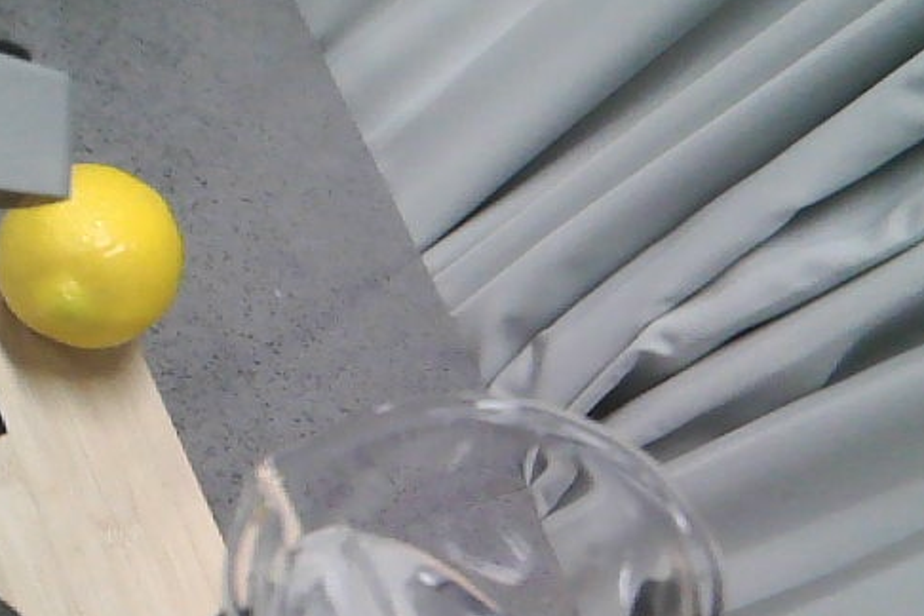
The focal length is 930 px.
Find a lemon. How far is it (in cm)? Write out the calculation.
Position in the image: (88, 265)
Opposite edges: (16, 314), (168, 206)
Span in pixels = √((168 - 16)² + (314 - 206)²) = 186 px
Actual span ≈ 6.9 cm
Depth = focal length × actual span / span in pixels = 930 × 6.9 / 186 = 34.5 cm
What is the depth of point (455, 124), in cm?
71.6
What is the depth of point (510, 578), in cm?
13.8
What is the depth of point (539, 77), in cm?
67.8
